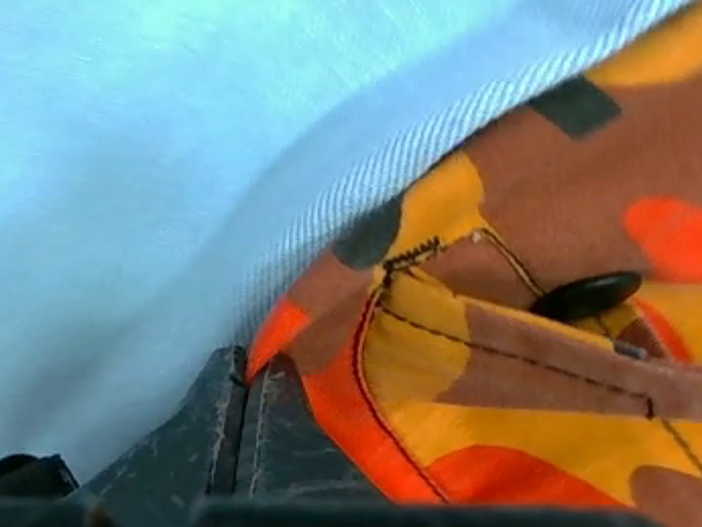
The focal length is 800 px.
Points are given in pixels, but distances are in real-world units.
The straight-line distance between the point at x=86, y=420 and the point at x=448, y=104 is 10 cm.
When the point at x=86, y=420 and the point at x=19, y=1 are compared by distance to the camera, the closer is the point at x=19, y=1.
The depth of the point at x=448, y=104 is 14 cm.
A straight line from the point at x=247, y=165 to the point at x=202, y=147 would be 1 cm long.
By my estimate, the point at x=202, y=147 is 15 cm from the camera.
